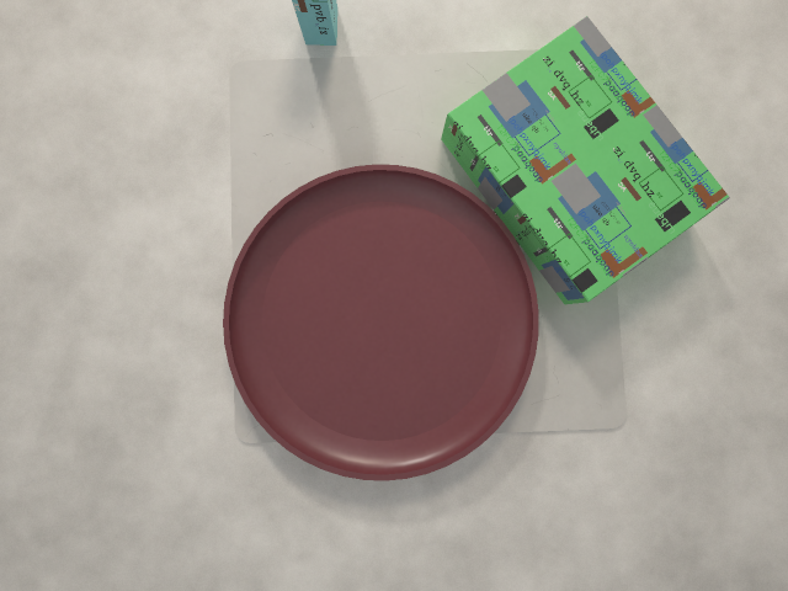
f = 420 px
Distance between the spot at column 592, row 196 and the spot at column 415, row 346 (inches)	6.0 inches
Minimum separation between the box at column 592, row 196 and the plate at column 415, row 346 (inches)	0.2 inches
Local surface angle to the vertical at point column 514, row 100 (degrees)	90°
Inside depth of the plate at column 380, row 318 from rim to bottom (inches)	0.5 inches
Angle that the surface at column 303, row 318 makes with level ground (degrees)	0°
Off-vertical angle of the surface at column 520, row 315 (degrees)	57°
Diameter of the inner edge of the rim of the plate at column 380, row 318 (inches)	8.1 inches
